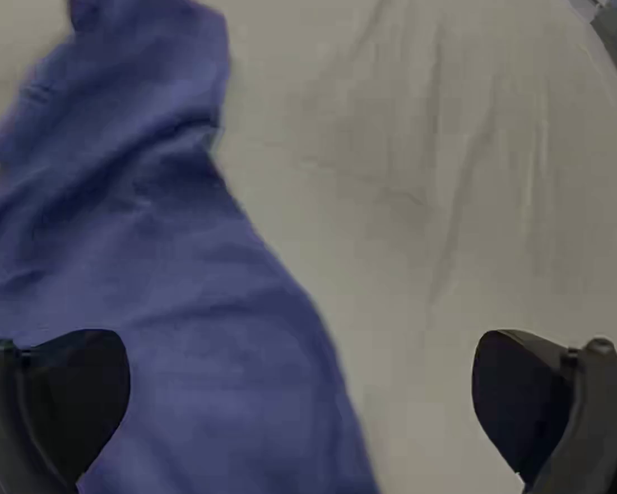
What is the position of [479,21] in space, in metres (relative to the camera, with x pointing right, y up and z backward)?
(0.225, 0.274, -0.296)

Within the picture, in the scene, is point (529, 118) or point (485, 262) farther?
point (529, 118)

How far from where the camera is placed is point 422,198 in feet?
0.658

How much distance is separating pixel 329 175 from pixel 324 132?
0.031 meters

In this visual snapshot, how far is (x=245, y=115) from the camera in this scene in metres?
0.184

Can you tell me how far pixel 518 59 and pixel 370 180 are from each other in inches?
12.31

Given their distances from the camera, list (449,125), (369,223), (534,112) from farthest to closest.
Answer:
(534,112) → (449,125) → (369,223)

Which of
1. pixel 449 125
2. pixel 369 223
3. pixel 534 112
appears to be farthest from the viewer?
pixel 534 112

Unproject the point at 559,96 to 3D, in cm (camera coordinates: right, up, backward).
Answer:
(34.2, 18.1, -30.6)

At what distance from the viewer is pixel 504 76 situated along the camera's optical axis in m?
0.273

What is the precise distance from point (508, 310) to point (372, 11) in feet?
0.938

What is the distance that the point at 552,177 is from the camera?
0.252m

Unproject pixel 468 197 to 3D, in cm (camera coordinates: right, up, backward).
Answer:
(11.7, 3.3, -21.2)

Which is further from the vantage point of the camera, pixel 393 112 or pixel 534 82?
pixel 534 82

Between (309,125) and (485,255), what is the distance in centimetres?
15.1

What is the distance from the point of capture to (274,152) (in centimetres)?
18.2

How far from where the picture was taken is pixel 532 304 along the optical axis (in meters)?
0.211

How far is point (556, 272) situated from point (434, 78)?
0.202 m

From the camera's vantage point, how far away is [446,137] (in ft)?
0.724

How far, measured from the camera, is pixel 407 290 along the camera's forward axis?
0.183 metres

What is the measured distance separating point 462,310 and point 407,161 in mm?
107

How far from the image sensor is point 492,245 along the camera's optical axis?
0.686ft

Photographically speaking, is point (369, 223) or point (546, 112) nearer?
point (369, 223)
